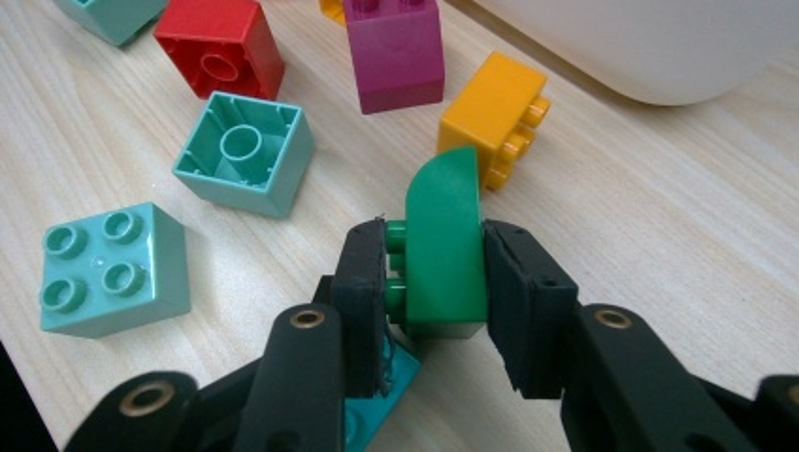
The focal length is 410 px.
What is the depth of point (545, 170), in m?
0.144
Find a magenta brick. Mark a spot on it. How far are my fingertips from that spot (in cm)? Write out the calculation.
Where the fingertips would meet: pixel (431, 249), depth ≈ 11.2 cm
Magenta brick: pixel (392, 25), depth ≈ 13.6 cm
Forward = object depth − fingertip depth = 13.6 − 11.2 = 2.4 cm
Right of the fingertips ≈ -1.1 cm
Down from the fingertips ≈ -7.3 cm
Distance = √(forward² + right² + down²) = √(2.4² + (-1.1)² + (-7.3)²) = 7.8 cm
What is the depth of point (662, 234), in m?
0.134
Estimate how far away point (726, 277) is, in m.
0.128
